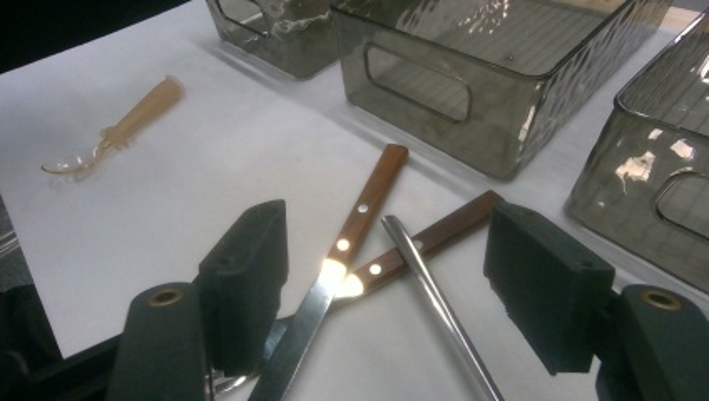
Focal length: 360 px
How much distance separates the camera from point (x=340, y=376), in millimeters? 168 mm
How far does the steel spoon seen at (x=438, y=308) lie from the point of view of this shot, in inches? 7.0 in
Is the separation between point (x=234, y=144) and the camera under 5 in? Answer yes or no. no
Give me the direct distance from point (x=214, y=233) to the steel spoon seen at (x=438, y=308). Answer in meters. 0.143 m
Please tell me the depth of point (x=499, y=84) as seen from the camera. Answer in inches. 7.2 in
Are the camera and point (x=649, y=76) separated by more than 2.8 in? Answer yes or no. yes
